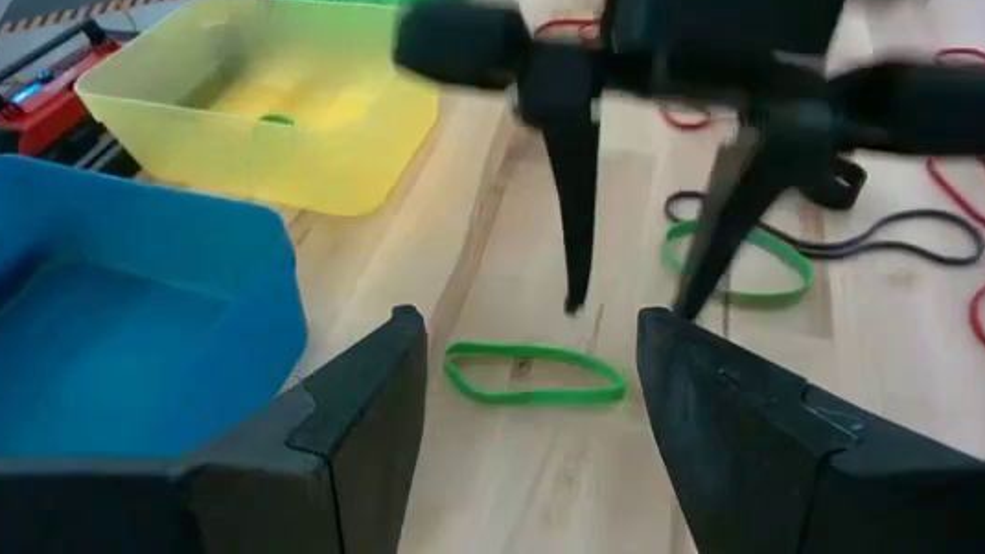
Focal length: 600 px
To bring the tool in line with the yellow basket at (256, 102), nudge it left.
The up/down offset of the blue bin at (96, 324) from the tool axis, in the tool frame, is 9 cm down.
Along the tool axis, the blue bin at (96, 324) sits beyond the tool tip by 16 cm.
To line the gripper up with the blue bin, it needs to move 20 cm left.
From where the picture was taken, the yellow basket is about 42 cm away.
